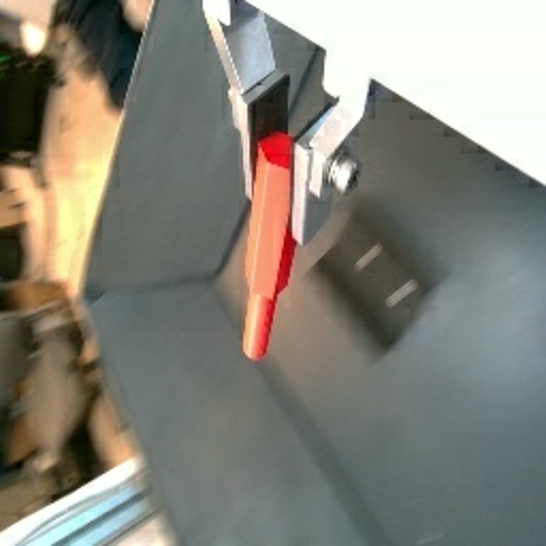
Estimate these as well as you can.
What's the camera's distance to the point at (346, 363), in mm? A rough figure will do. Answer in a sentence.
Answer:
Its depth is about 436 mm.
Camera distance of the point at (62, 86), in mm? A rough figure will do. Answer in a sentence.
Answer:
It's 2678 mm away.
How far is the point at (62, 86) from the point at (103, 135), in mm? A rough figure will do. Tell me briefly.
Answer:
About 757 mm apart.
